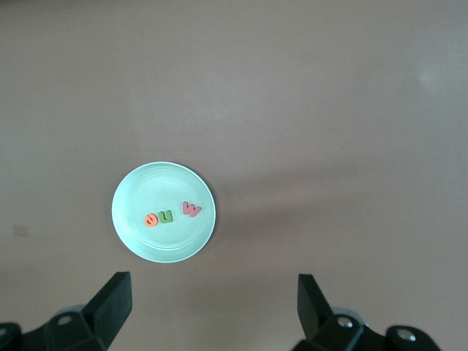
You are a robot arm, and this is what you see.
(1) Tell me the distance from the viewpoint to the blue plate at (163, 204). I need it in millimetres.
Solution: 559 millimetres
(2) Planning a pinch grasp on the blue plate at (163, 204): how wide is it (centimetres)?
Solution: 19.9 centimetres
